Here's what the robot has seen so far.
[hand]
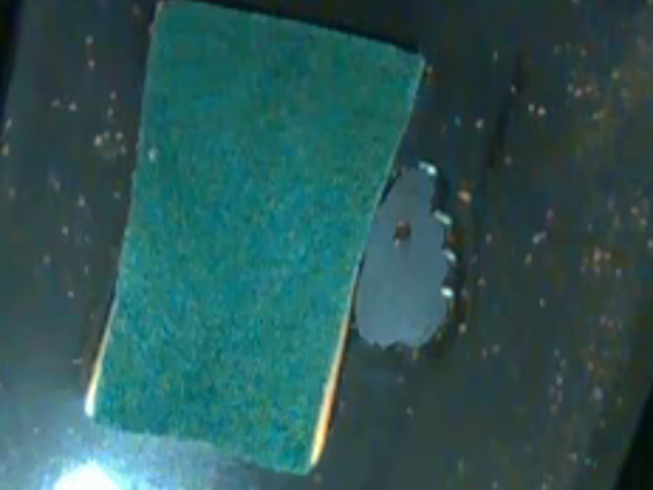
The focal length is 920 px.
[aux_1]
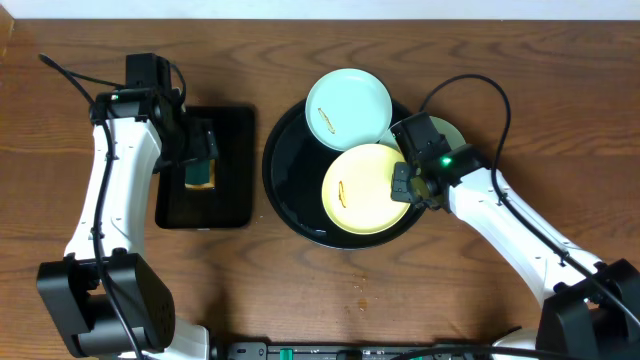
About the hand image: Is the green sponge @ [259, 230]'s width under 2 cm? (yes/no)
No
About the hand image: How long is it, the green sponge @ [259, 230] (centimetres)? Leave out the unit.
8.9
